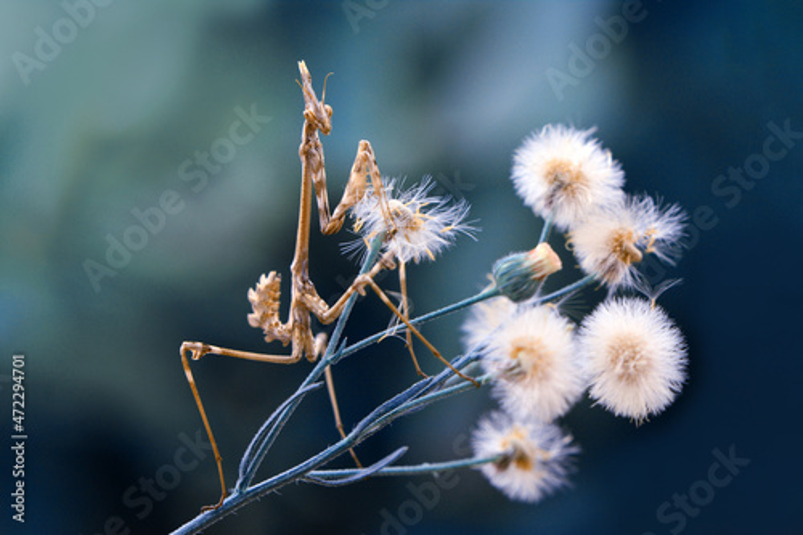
**Question:** What's the z-distance of the praying mantis @ x=299, y=264 from the camera (centimeters)? No need to be exact.
**Answer:** Somewhere near 11 centimeters.

**Question:** Along the viewing direction, how far away is the dandelion-like seed puff @ x=633, y=357 (centimeters)? No need to be exact.
**Answer:** Its depth is about 9 centimeters.

**Question:** Report the depth value at the spot at pixel x=649, y=339. Measure in centimeters. No need to be exact.
**Answer:** The camera is 9 centimeters from the spot at pixel x=649, y=339.

**Question:** distance camera the spot at pixel x=522, y=442
Measure in centimeters. No need to be exact.
**Answer:** I'd say 10 centimeters.

**Question:** How far does the camera sit from the spot at pixel x=636, y=240 (centimeters)? No need to be exact.
**Answer:** It's about 10 centimeters away.

**Question:** how far away is the spot at pixel x=620, y=285 from the camera in this shot
Measure in centimeters. No need to be exact.
**Answer:** The depth is 10 centimeters.

